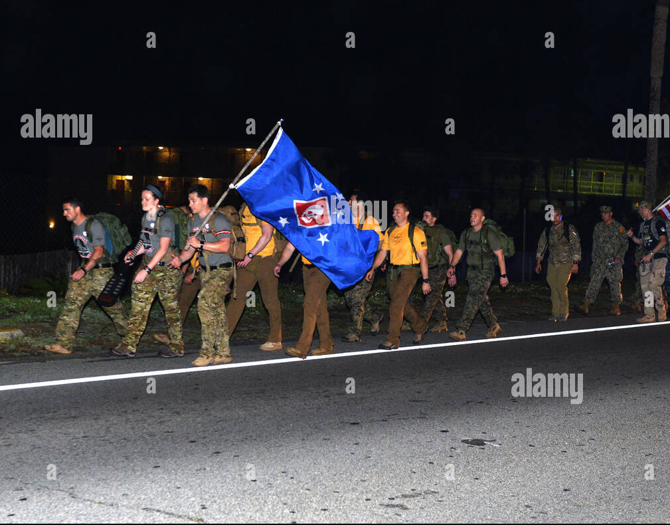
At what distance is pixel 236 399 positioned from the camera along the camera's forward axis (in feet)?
23.5

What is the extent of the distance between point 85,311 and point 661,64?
1942 cm

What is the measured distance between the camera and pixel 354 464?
5.32 meters

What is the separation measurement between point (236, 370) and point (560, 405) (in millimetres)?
3193

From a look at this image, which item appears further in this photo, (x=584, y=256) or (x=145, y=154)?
(x=145, y=154)

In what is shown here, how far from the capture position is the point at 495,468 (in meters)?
5.29

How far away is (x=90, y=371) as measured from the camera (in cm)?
827

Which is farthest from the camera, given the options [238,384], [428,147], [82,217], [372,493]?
[428,147]

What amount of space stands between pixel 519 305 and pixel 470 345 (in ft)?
18.5

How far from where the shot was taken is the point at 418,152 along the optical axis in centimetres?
5184

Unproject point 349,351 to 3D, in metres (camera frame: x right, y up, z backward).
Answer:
(0.17, -1.03, -9.87)

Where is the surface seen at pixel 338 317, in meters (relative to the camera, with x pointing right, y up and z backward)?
(0.05, -0.89, -13.57)

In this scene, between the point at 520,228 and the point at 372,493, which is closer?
the point at 372,493

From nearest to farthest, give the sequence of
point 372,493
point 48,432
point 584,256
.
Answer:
point 372,493, point 48,432, point 584,256

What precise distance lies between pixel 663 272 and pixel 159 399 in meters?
9.19

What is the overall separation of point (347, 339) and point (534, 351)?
231 cm

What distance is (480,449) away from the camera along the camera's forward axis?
18.8 feet

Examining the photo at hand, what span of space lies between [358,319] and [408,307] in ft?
2.15

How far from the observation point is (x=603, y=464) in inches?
213

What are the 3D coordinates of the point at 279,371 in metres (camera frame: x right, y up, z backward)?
(-0.56, -1.09, -8.51)

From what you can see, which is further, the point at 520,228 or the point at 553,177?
the point at 553,177

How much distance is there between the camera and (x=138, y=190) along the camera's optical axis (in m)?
52.8

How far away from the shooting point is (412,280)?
1019 cm
